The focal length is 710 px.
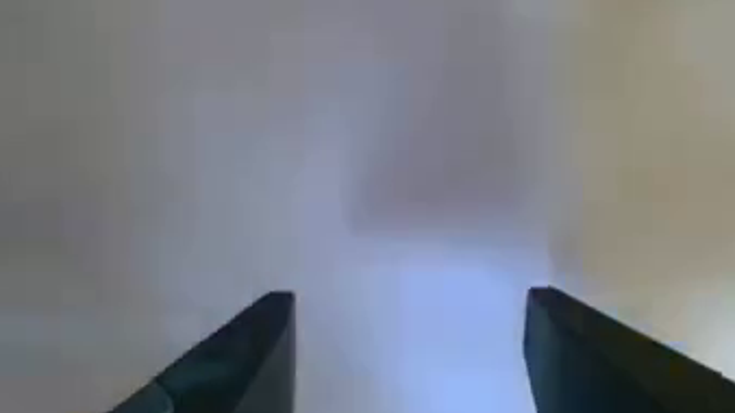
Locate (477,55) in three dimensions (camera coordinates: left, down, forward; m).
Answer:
(-0.023, -0.031, 0.148)

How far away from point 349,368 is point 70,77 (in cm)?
7.8

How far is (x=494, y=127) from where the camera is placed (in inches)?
6.04

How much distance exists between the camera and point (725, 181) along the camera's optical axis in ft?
0.647

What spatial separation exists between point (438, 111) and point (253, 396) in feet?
0.274

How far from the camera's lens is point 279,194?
13.1 centimetres

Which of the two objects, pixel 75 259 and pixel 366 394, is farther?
pixel 366 394

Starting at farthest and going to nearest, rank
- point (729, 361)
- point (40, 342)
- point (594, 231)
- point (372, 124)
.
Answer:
point (729, 361) → point (594, 231) → point (372, 124) → point (40, 342)

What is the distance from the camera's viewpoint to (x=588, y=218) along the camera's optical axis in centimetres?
17.4

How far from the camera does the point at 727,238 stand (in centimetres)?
20.3

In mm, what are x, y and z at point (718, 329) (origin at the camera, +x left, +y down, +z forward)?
(-102, 36, 209)

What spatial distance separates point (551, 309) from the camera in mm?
97

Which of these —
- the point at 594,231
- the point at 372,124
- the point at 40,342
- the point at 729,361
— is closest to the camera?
the point at 40,342

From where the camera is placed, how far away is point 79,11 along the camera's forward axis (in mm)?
108

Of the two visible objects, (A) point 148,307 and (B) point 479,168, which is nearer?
(A) point 148,307

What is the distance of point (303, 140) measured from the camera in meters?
0.132

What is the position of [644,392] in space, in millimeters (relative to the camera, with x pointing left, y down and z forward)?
(-28, 19, 73)

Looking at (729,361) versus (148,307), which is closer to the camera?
(148,307)

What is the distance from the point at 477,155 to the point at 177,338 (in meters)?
0.073

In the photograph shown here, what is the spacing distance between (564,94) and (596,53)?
0.013 m

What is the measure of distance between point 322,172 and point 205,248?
0.027 m

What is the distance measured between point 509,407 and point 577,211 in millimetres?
50

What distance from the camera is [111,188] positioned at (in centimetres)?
11.6
